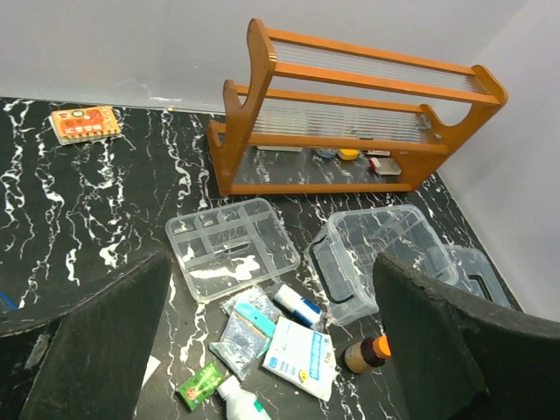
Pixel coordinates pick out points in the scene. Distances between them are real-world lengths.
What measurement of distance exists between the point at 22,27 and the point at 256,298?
599mm

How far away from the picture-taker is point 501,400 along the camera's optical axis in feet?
0.217

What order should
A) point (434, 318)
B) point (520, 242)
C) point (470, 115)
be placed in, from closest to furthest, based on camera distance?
point (434, 318)
point (470, 115)
point (520, 242)

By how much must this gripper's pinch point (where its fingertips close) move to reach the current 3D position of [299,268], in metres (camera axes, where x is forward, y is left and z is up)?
(0.489, -0.050, -0.084)

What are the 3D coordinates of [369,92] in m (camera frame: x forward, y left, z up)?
(0.830, -0.233, 0.292)

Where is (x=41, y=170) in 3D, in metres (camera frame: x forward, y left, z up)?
(0.577, 0.395, 0.072)

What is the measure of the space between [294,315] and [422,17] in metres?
0.697

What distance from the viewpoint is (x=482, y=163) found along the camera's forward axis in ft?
2.922

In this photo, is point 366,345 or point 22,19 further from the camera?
point 22,19

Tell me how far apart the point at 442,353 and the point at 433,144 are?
0.733 m

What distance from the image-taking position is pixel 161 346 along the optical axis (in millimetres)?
488

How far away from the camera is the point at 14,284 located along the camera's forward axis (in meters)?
0.470

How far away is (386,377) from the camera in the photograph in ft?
1.880

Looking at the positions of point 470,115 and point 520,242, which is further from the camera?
point 520,242

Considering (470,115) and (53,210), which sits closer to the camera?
(53,210)

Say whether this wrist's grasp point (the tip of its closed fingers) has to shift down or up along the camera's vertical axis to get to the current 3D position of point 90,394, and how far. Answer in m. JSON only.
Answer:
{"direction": "down", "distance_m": 0.027}

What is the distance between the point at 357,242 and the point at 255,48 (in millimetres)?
428

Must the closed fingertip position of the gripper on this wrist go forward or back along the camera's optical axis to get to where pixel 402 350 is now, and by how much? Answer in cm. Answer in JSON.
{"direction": "back", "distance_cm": 3.5}

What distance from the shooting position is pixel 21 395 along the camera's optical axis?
6.5 centimetres

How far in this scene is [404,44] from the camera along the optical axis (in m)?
0.801

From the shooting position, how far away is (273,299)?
58.2 cm

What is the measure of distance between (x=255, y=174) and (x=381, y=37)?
16.77 inches

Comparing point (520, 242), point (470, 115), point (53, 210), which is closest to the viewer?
point (53, 210)

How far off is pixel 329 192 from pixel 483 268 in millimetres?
397

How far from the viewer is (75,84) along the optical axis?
0.673 m

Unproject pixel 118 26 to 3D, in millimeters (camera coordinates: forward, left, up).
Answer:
(608, 278, 333)

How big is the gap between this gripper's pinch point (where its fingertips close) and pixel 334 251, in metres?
0.404
